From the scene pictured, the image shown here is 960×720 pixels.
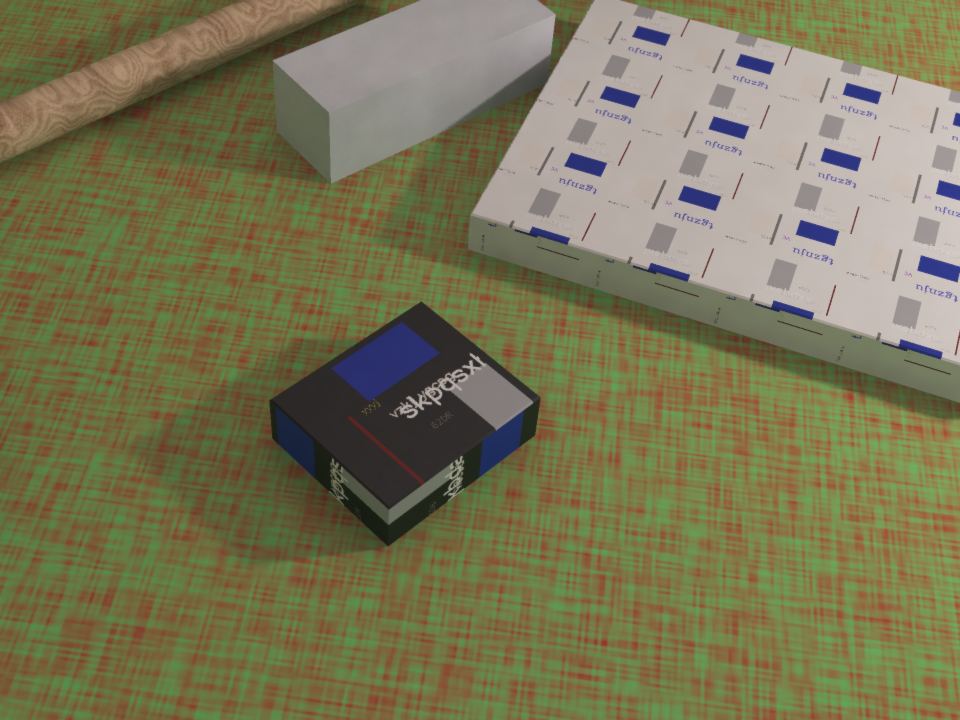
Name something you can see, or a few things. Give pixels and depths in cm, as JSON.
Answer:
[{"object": "block", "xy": [408, 78], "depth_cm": 65.5}]

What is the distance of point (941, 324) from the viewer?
599 mm

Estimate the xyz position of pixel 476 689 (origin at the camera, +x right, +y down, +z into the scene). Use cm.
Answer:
(-0.1, 11.7, 49.8)

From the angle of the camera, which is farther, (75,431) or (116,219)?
(116,219)

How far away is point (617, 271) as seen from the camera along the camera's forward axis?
618mm

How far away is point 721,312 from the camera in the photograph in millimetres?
613

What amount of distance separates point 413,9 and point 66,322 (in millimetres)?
232

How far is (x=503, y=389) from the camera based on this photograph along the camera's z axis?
556mm

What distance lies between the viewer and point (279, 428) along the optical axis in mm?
553

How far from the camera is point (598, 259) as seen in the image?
617 mm

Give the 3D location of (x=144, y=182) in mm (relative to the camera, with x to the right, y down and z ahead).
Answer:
(-158, -83, 660)

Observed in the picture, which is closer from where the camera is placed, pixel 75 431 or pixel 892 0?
pixel 75 431

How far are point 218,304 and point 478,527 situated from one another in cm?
16.0

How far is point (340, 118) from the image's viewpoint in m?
0.642

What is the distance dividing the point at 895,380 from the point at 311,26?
14.06 inches

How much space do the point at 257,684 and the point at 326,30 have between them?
38.4 centimetres

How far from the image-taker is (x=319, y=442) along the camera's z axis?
1.749 ft
